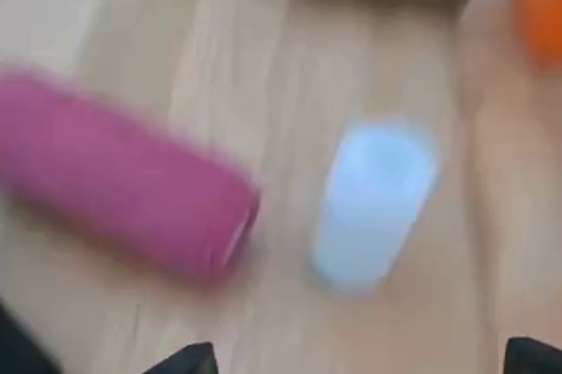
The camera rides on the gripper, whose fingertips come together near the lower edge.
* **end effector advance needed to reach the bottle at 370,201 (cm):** 8
